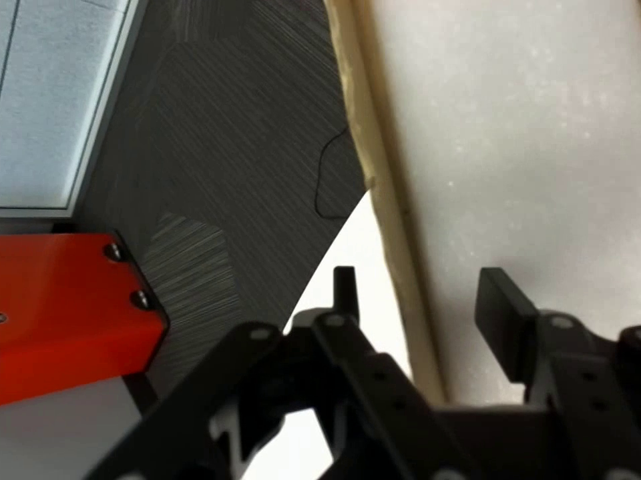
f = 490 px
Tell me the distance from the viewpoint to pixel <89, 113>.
It's 225.7 cm away.
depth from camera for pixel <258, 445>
It's roughly 11.6 cm from the lens.
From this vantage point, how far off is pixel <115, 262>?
That's 214.3 cm.
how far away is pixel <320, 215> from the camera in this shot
146.4 cm, roughly.
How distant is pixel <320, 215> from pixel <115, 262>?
Roughly 113.7 cm in a straight line.
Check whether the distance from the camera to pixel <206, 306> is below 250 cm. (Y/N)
Y
